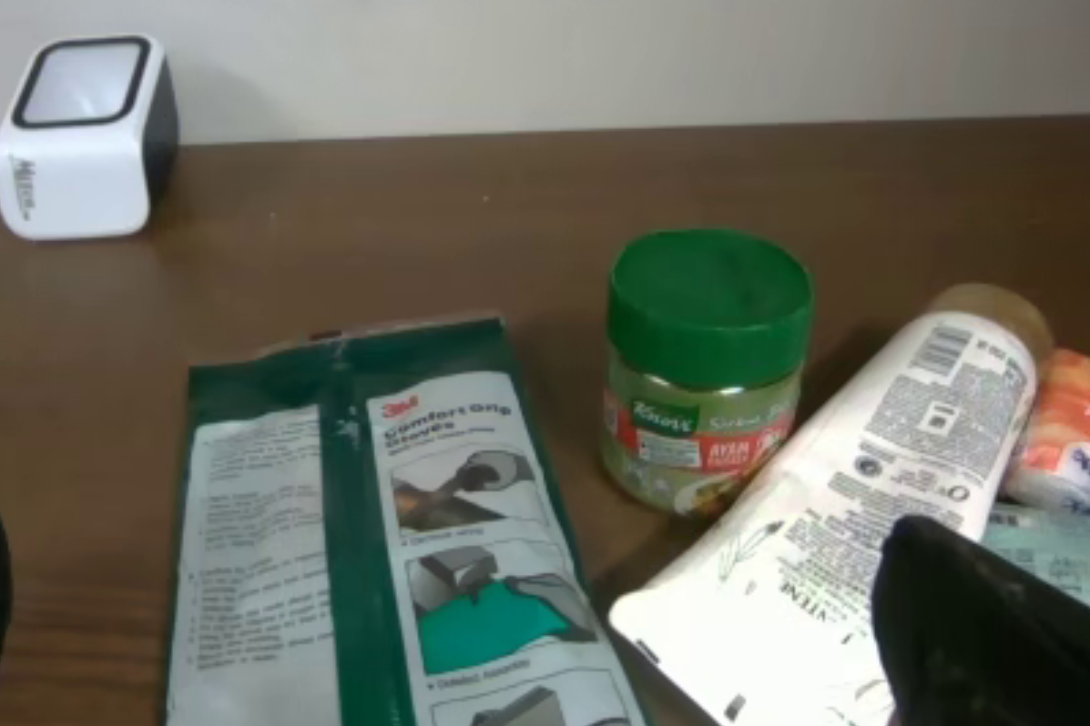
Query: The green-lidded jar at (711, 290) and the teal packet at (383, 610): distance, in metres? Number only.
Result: 0.14
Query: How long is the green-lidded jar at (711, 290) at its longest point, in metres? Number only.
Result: 0.10
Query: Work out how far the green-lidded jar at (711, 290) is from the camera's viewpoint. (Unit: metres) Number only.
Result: 0.29
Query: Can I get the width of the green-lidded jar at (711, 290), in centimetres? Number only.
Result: 6
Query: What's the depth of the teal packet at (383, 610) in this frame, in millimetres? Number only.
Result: 269
